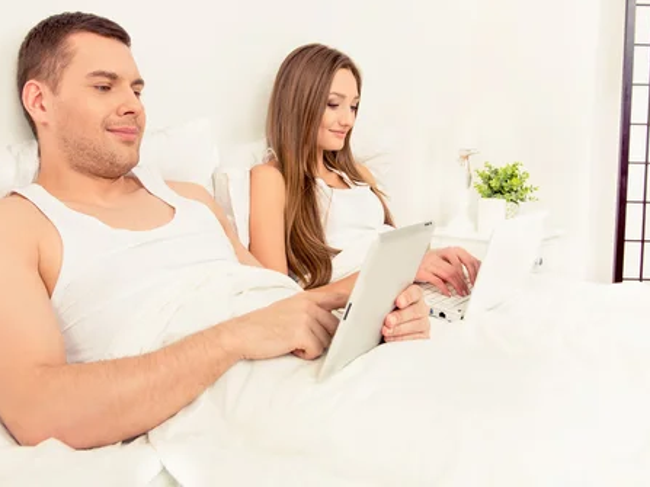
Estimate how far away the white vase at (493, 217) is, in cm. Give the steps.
Edge pixels: (488, 198), (488, 236)
True span ~ 16.5 cm
Apparent span = 236 - 198 = 38 px
Focal length ~ 630 px
Depth = focal length * true span / apparent span = 630 * 16.5 / 38 = 273.6 cm
